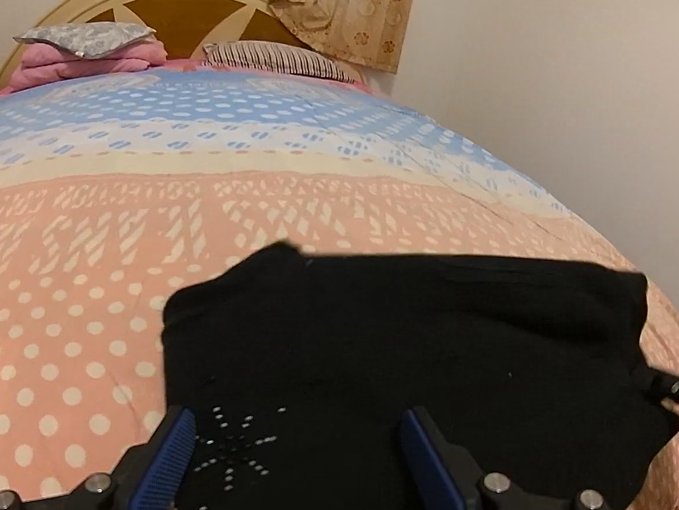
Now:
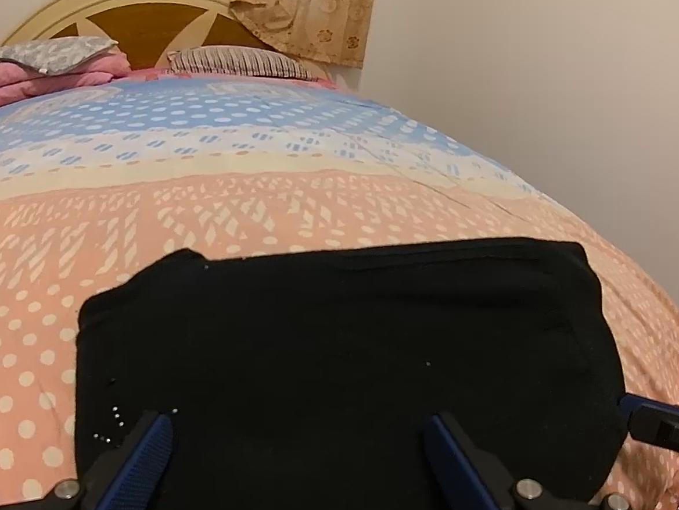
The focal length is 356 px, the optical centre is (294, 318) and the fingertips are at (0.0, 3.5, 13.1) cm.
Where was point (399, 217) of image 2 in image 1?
[457, 230]
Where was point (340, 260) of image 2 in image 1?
[444, 270]
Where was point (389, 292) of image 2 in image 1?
[468, 307]
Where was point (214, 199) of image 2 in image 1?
[277, 197]
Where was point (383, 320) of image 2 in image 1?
[466, 333]
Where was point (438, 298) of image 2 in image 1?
[510, 316]
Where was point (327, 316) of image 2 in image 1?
[417, 326]
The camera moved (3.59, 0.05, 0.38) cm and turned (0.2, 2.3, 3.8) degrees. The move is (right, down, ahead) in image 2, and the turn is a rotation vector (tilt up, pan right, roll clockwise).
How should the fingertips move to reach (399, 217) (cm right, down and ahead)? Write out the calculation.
Same point in image 1: (457, 230)
Lens distortion: too large to triangulate
Depth ≈ 28.7 cm
Right of the camera ≈ 9.0 cm
Down from the camera ≈ -8.7 cm
From the fingertips = (right, down, depth) − fingertips = (9.0, -8.7, 28.7) − (0.0, 3.5, 13.1) = (9.0, -12.2, 15.6) cm
Between the fingers? no
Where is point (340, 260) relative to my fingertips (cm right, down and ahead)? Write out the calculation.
Same point in image 1: (444, 270)
Lens distortion: too large to triangulate
Depth ≈ 18.5 cm
Right of the camera = (x − centre x) × depth / focal length = (340 − 294) × 18.5 / 356 = 2.4 cm
Down from the camera = (y − centre y) × depth / focal length = (260 − 318) × 18.5 / 356 = -3.0 cm
From the fingertips = (right, down, depth) − fingertips = (2.4, -3.0, 18.5) − (0.0, 3.5, 13.1) = (2.4, -6.5, 5.4) cm
Between the fingers? no
